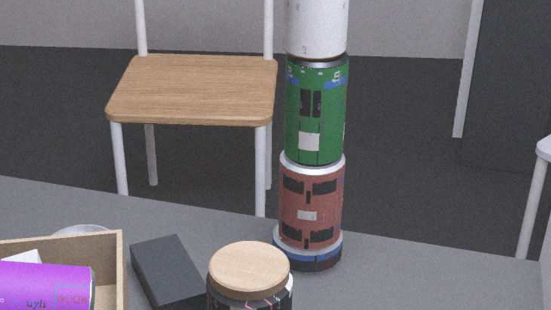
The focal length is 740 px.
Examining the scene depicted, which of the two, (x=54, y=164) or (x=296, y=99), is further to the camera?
(x=54, y=164)

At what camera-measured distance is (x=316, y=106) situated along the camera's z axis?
0.771 metres

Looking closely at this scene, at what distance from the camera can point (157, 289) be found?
0.804 metres

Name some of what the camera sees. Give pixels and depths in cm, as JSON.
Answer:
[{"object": "jar", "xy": [249, 301], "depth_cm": 69.8}, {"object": "can", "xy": [28, 303], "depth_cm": 65.1}, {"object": "block", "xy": [169, 279], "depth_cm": 81.8}]

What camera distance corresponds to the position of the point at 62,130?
2806 mm

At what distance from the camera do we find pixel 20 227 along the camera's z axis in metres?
0.955

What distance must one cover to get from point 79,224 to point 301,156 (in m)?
0.309

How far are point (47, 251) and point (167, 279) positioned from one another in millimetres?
134

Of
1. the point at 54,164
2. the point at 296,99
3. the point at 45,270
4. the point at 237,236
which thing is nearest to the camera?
the point at 45,270

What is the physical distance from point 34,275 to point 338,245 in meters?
0.360

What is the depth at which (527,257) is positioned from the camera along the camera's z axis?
7.089 ft

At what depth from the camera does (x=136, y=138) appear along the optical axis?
2757 millimetres

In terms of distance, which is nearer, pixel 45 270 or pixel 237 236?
pixel 45 270

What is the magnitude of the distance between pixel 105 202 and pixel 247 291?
0.382 metres

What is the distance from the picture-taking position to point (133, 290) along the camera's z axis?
33.45 inches

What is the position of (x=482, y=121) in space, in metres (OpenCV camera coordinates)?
(0.701, -0.112, 2.517)

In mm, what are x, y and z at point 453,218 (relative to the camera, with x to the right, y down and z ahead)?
(559, 198, 2331)

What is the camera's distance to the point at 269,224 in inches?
38.10
